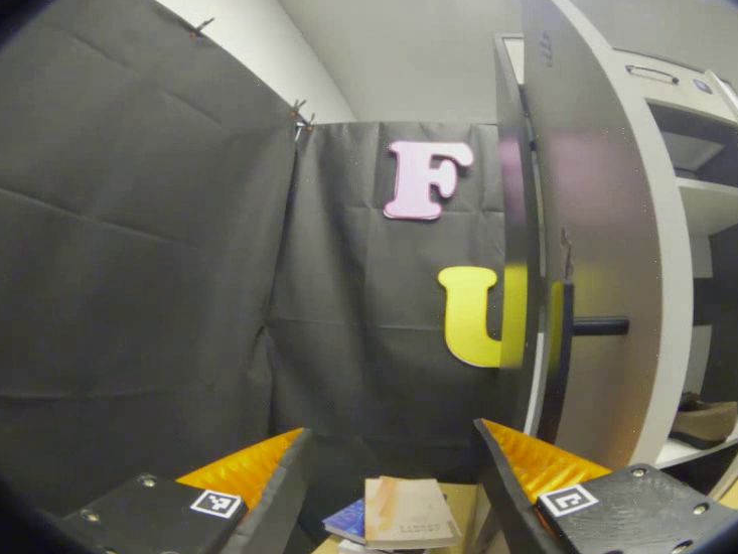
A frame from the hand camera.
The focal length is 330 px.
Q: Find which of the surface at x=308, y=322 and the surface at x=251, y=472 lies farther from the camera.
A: surface at x=308, y=322
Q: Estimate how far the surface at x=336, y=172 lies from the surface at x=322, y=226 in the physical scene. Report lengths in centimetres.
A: 22.1
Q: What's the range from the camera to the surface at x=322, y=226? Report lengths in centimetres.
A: 98.5
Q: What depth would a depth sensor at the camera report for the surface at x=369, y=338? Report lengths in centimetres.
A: 93.5
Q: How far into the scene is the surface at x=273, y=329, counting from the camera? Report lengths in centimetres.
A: 98.5
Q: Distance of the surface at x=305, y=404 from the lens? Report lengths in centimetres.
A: 95.2
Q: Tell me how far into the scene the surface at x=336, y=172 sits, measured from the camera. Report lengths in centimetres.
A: 102.2
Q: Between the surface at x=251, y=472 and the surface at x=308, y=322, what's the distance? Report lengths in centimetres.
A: 88.8
